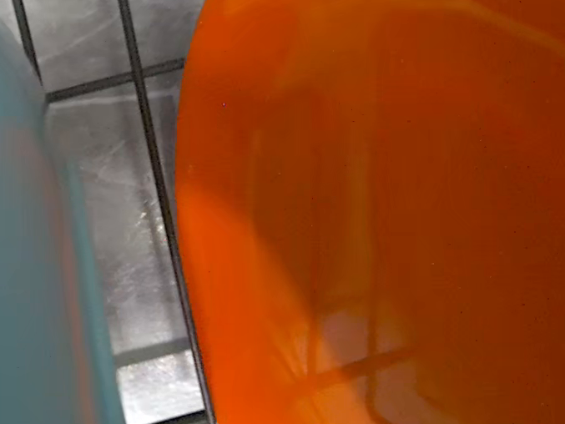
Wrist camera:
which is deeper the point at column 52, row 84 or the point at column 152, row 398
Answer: the point at column 152, row 398
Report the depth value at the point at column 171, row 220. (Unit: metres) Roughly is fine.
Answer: 0.18 meters
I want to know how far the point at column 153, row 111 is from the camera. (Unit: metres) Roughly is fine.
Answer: 0.17 meters
